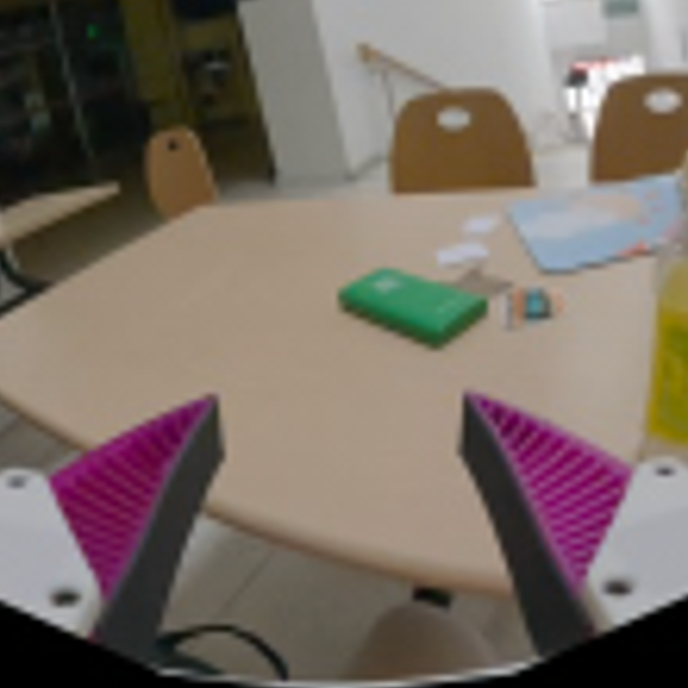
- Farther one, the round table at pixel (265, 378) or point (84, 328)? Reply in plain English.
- From the camera's viewpoint, the farther of the round table at pixel (265, 378) and point (84, 328) is point (84, 328).
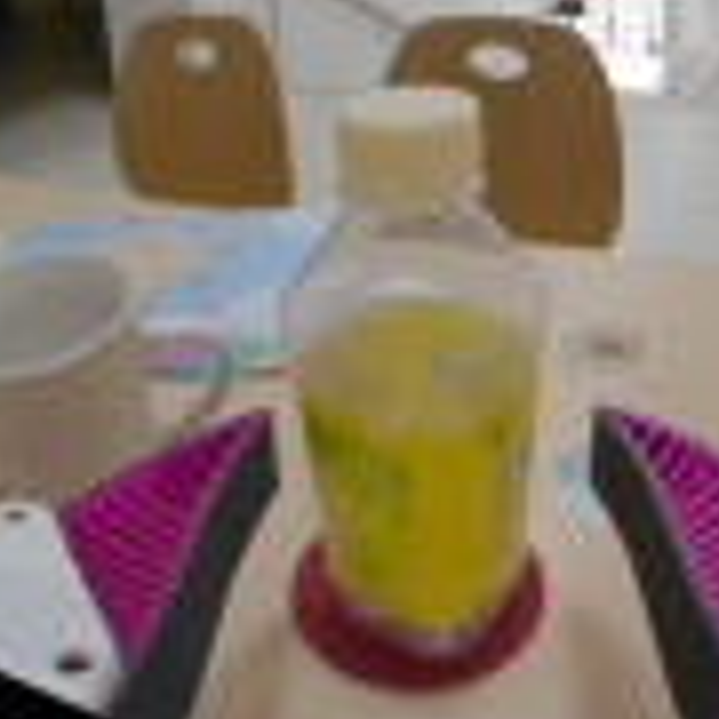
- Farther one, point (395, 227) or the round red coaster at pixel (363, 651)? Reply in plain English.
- From the camera's viewpoint, the farther of point (395, 227) and the round red coaster at pixel (363, 651) is the round red coaster at pixel (363, 651).
